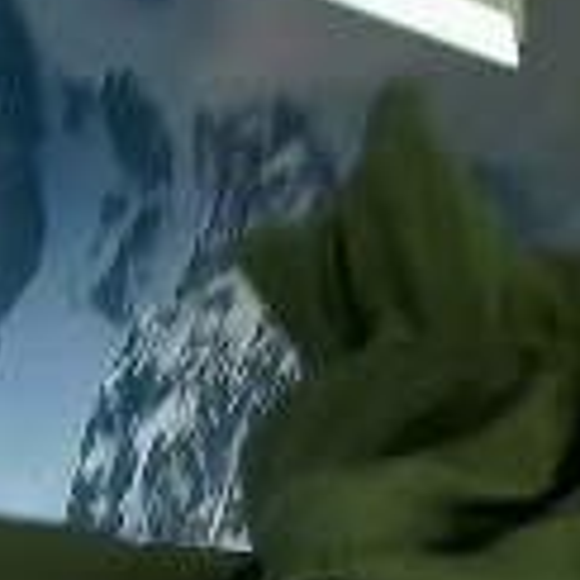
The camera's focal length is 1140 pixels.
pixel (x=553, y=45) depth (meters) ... 0.84
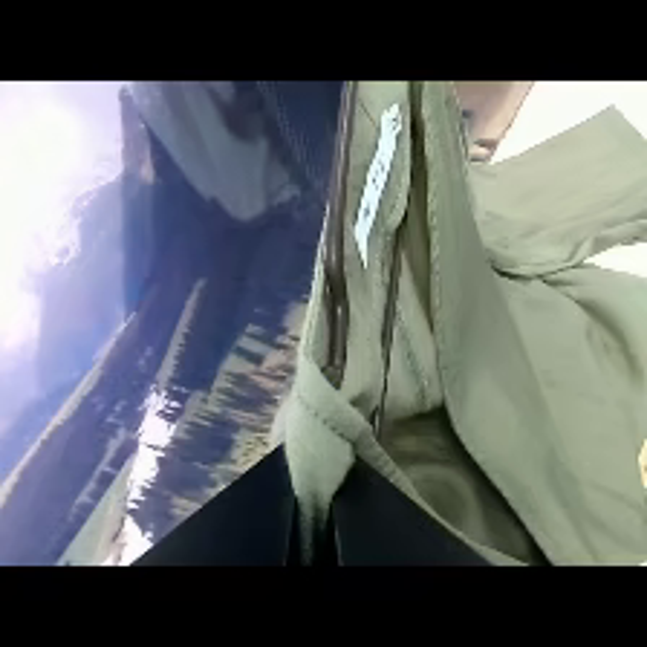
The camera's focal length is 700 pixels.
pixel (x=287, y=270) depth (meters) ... 0.59
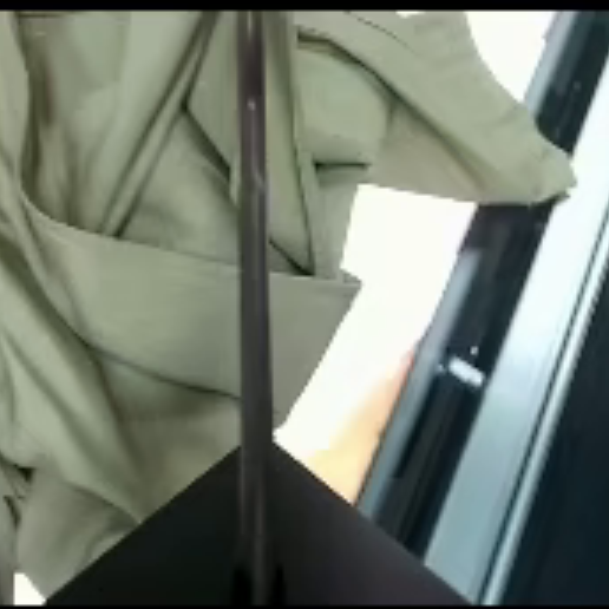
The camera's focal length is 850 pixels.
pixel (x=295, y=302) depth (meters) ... 0.40
